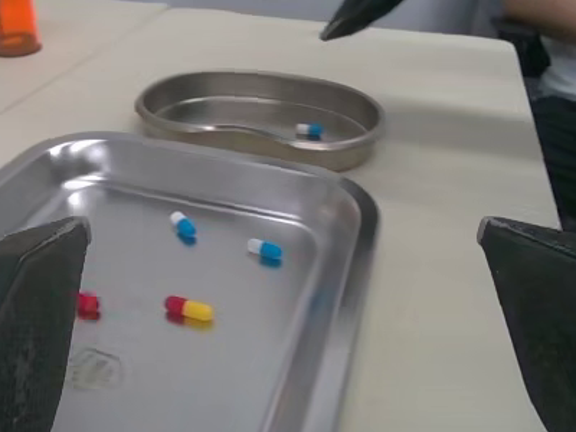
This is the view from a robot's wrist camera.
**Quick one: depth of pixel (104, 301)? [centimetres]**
25.7 centimetres

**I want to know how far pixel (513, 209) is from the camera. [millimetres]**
347 millimetres

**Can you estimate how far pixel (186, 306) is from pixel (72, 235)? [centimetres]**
17.2 centimetres

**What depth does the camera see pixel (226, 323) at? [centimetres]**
25.2 centimetres

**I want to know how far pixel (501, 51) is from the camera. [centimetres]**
59.2 centimetres

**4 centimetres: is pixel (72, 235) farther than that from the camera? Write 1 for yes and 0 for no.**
1

